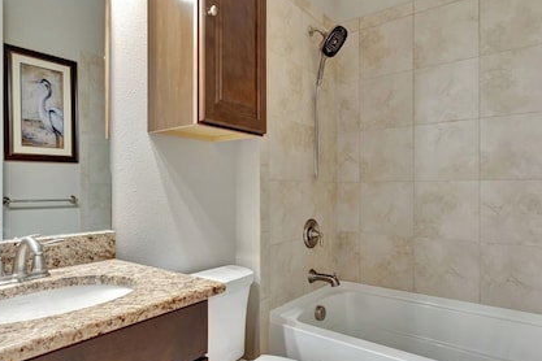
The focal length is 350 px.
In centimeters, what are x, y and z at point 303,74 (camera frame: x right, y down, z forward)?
(17, -58, 200)

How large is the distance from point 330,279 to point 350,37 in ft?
5.02

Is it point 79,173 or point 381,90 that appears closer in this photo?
point 79,173

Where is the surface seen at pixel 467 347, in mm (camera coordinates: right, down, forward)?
(984, 846, 1795)

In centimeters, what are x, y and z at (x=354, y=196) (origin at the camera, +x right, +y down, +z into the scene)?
(52, 11, 229)

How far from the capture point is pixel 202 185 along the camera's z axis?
5.11ft

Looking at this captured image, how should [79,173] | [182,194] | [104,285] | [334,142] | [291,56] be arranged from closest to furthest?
[104,285] < [79,173] < [182,194] < [291,56] < [334,142]

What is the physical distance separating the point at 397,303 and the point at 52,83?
1.95 meters

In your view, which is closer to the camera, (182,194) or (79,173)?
(79,173)

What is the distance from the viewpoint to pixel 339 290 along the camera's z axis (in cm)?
211

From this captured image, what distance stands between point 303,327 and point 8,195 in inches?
49.4

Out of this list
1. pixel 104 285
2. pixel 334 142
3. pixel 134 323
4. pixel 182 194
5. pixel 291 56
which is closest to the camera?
pixel 134 323

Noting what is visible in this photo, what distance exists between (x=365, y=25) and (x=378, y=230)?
1278mm

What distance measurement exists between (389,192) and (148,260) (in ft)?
4.84

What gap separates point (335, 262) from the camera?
231cm

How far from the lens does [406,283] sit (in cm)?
208

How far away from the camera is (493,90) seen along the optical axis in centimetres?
189

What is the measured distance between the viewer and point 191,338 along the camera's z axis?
83 centimetres

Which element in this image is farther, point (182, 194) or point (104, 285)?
point (182, 194)

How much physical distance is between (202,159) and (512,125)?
1534 mm

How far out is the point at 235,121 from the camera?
129 cm

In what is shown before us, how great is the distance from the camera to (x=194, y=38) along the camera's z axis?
118 centimetres

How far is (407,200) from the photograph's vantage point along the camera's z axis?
2110 mm
